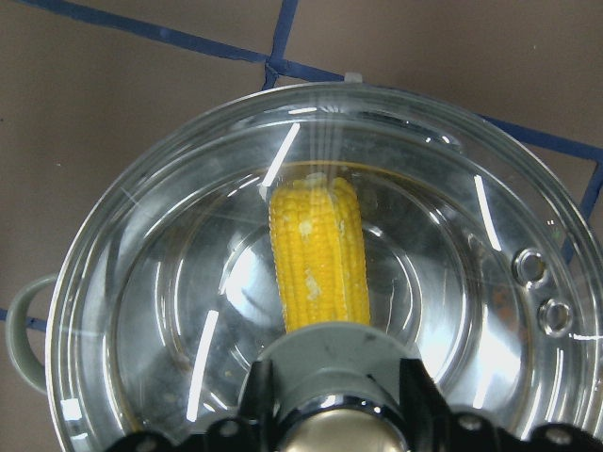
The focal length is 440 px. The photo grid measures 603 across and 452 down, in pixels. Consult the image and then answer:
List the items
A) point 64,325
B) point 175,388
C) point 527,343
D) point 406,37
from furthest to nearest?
1. point 406,37
2. point 175,388
3. point 527,343
4. point 64,325

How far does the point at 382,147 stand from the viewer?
0.639 feet

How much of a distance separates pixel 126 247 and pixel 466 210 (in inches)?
6.08

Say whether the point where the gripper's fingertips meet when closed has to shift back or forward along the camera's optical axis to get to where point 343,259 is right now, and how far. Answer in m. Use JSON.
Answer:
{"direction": "forward", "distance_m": 0.072}

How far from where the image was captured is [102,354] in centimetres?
19.9

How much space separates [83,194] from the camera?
32.5 centimetres

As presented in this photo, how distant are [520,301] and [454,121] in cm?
9.1

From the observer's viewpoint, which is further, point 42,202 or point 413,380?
point 42,202

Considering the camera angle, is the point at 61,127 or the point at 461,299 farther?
the point at 61,127

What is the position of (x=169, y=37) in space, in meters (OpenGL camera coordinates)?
(-0.092, 0.129, -0.299)

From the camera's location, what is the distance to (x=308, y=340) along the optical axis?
15.9 cm

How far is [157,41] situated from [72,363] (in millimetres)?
216

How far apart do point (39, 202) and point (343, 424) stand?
0.298m

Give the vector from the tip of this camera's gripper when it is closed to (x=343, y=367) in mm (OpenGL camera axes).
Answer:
(2, 9, 9)

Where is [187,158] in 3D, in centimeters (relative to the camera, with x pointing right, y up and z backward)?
(-4.9, 2.9, -18.8)

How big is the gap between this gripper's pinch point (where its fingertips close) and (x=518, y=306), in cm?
10.4

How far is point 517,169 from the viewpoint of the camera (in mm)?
184

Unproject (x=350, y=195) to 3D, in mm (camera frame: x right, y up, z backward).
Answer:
(26, 17, -237)

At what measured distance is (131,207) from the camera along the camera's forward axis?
0.188 meters

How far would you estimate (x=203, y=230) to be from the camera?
0.829ft

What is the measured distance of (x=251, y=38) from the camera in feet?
0.976

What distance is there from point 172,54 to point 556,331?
0.283 metres

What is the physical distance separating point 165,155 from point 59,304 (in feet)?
0.251

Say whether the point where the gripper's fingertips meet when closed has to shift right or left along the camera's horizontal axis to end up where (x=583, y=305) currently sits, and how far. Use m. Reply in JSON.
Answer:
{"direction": "right", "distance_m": 0.109}

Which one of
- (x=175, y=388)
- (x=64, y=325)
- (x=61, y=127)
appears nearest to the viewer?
(x=64, y=325)

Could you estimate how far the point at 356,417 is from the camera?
5.17 inches

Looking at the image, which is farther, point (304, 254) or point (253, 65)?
point (253, 65)
